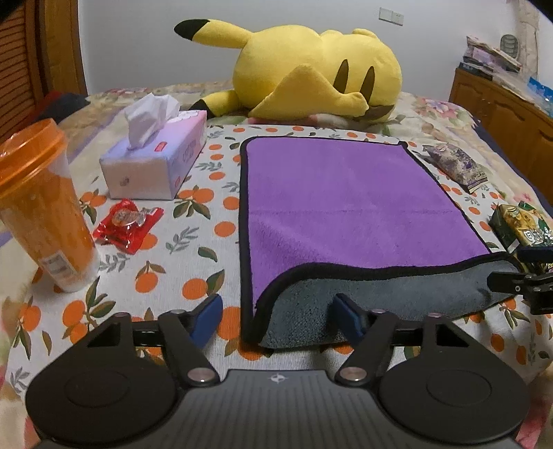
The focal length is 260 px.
Prompt: i need the depth for the tissue box located at (156, 162)
A rough figure will do.
Response: 233 millimeters

Prompt: Is the grey underside located at (363, 297) nearer to the camera than the yellow plush located at (311, 76), or the other way round?
Response: the grey underside

Prompt: I want to know how far the tissue box located at (156, 162) is from the red wrapper located at (128, 221). A rough figure will do.
Response: 66 millimeters

Prompt: Depth reading at the purple towel located at (349, 204)? A rough figure will do.
Response: 277 millimeters

Prompt: What's the camera's distance to the spot at (398, 222)? A rough figure will do.
Response: 262 millimeters

